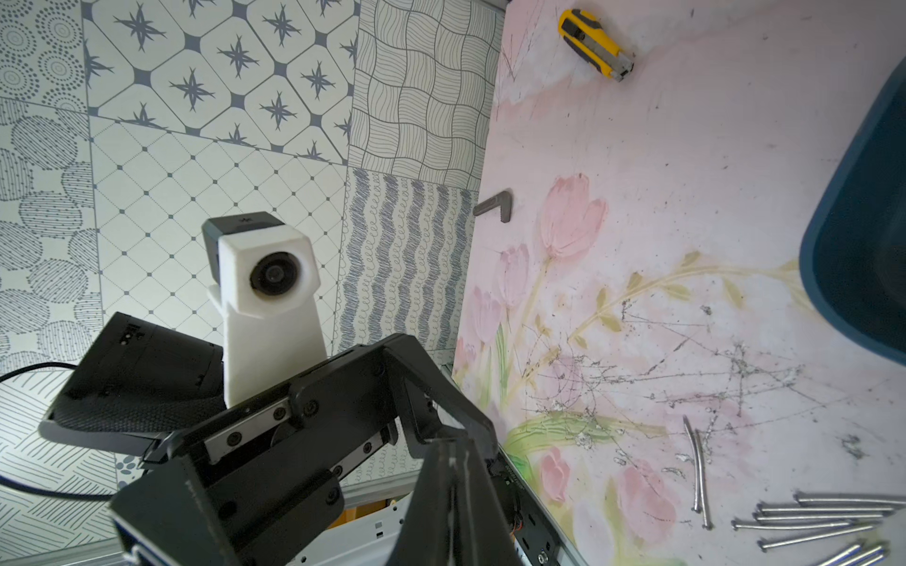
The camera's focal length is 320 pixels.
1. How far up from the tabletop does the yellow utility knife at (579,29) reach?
It's 21 mm tall.
